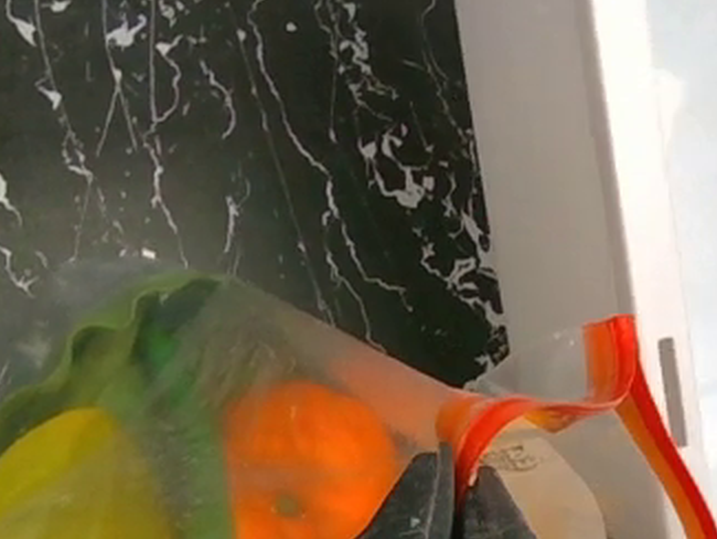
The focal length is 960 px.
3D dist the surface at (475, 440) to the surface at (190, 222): 0.32 metres
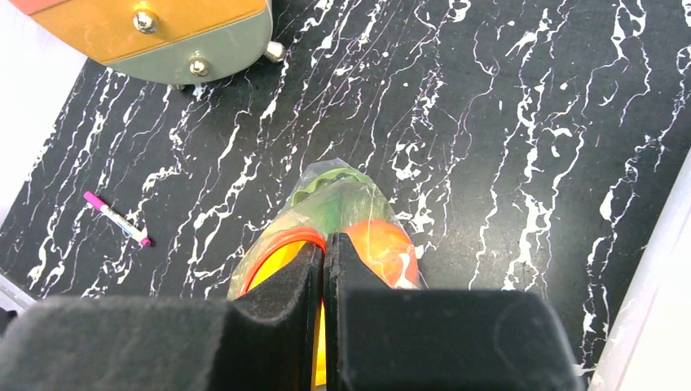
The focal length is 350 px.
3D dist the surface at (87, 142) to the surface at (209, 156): 0.23 metres
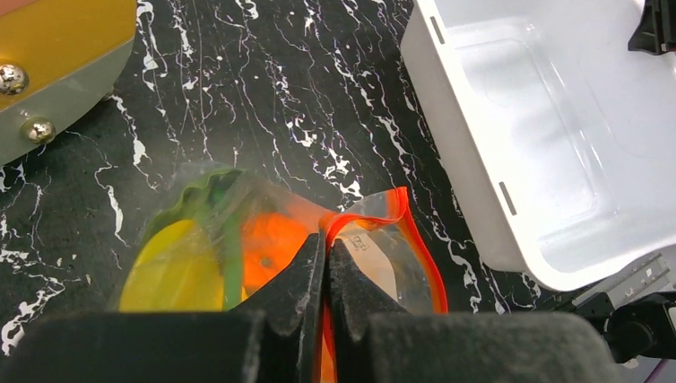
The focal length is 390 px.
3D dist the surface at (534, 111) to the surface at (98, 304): 0.63 metres
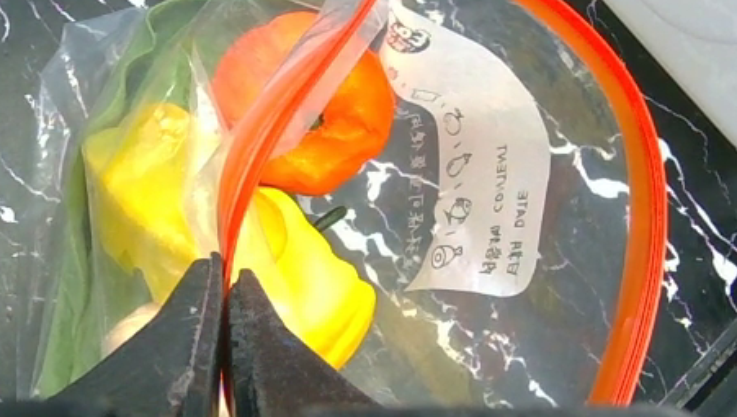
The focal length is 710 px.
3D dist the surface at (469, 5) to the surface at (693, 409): 0.26 metres
